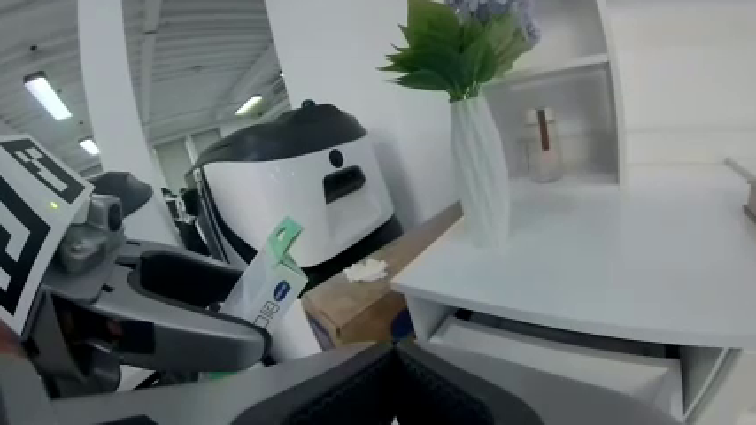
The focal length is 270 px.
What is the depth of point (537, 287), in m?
0.269
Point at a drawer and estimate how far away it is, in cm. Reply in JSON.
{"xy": [542, 355], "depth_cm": 31.8}
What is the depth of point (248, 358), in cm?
12.4
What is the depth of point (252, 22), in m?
2.441
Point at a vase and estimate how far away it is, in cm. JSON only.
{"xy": [475, 144], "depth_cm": 33.0}
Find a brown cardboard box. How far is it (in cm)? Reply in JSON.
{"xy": [346, 314], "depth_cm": 44.7}
